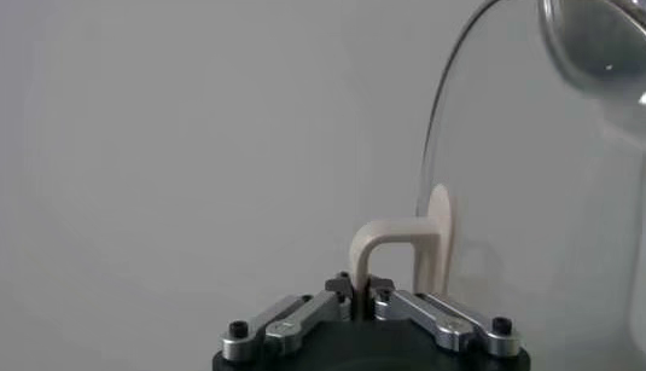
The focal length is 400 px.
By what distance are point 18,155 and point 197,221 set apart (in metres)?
0.307

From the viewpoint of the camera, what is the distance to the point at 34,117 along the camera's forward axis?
640mm

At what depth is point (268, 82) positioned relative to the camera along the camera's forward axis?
59.6 centimetres

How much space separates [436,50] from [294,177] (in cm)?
28.1

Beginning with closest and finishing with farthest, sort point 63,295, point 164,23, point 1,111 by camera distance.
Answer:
point 164,23
point 1,111
point 63,295

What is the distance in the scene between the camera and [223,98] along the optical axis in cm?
61.1

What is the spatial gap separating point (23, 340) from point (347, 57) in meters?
0.772

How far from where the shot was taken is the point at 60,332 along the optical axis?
0.740 meters

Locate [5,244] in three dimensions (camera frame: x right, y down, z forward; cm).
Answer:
(-54.9, 10.2, 69.8)

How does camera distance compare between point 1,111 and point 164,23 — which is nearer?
point 164,23

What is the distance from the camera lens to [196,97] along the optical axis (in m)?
0.617

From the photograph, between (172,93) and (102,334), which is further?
(102,334)

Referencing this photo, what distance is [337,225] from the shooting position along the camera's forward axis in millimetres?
644

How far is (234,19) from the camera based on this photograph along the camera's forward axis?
578 mm

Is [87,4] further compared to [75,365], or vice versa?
[75,365]

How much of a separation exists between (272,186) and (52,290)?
17.80 inches

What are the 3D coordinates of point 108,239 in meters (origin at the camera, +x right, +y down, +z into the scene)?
(-0.367, 0.093, 0.686)

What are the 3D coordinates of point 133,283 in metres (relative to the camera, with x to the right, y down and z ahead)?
(-0.336, 0.174, 0.711)

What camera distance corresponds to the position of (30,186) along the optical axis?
0.672 metres

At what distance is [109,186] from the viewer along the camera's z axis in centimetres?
66.9

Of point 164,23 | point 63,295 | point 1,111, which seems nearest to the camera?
point 164,23

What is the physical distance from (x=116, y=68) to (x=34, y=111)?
0.154 meters

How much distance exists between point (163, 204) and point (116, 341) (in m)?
0.292
